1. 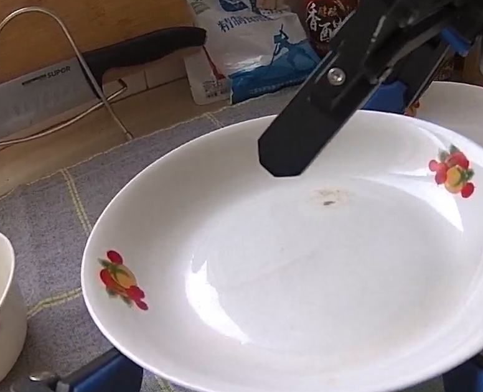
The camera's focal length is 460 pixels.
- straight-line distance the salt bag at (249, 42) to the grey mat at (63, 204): 24cm
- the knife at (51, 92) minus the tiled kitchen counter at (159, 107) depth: -10cm
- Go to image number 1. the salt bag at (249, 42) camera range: 47cm
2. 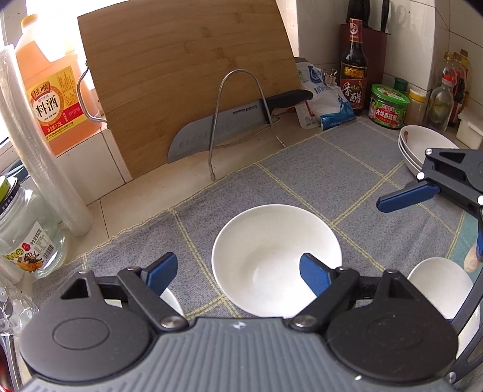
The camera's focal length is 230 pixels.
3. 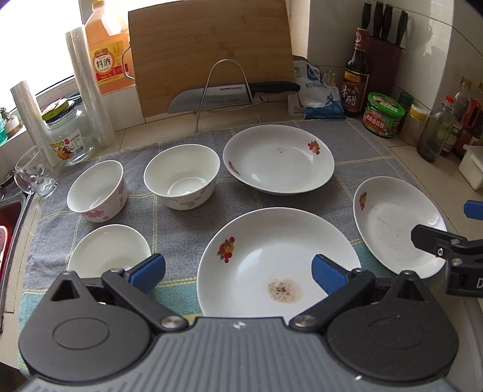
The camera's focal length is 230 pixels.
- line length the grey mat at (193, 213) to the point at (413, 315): 30cm
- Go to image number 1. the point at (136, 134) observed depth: 45cm
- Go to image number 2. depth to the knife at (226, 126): 33cm
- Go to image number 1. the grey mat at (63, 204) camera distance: 37cm
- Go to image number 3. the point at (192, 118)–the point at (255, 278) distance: 41cm
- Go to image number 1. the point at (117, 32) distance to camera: 43cm
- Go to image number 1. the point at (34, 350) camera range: 25cm
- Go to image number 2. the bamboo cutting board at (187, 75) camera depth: 27cm
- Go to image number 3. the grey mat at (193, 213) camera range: 32cm
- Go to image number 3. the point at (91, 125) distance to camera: 42cm
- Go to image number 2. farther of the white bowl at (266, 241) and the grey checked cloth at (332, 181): The grey checked cloth
